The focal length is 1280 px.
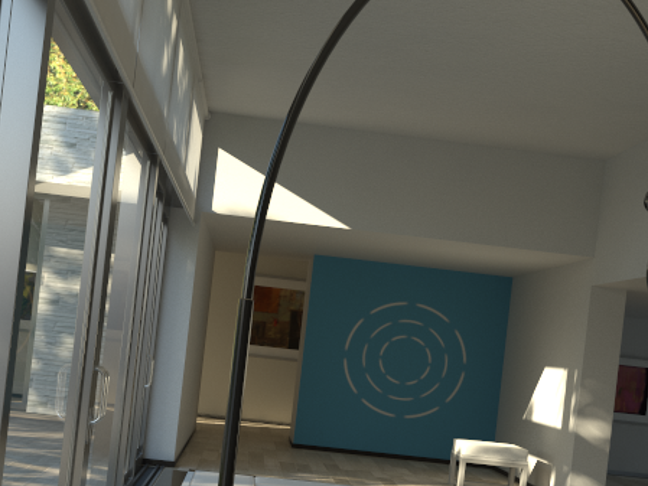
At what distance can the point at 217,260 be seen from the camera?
18216 mm

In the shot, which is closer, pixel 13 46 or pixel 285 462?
pixel 13 46

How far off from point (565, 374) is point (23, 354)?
8.55 meters

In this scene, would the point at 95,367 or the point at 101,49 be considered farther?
the point at 95,367

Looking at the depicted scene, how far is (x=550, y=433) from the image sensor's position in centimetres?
1189

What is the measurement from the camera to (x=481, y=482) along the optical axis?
1205 cm

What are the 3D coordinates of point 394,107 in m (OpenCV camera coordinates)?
(0.54, -1.03, 9.94)

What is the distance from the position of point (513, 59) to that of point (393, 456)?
724 centimetres

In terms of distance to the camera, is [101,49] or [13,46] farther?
[101,49]

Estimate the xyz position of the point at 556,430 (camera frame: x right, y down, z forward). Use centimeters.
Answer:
(214, 173, 1169)

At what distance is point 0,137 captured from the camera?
329 centimetres

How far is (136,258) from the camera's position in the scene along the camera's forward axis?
688 cm

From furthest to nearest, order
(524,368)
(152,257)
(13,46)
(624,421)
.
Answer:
(624,421), (524,368), (152,257), (13,46)

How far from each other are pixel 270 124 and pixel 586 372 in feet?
11.4

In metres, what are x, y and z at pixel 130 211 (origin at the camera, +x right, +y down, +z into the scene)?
(-0.95, -0.15, 6.32)

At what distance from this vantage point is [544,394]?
12.3m

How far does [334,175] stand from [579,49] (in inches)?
149

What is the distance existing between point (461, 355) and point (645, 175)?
4.94m

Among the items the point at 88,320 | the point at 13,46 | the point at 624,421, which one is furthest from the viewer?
the point at 624,421

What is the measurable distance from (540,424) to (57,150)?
9114 millimetres

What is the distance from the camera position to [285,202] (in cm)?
1103

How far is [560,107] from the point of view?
9242mm

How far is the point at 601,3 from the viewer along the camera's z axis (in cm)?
663
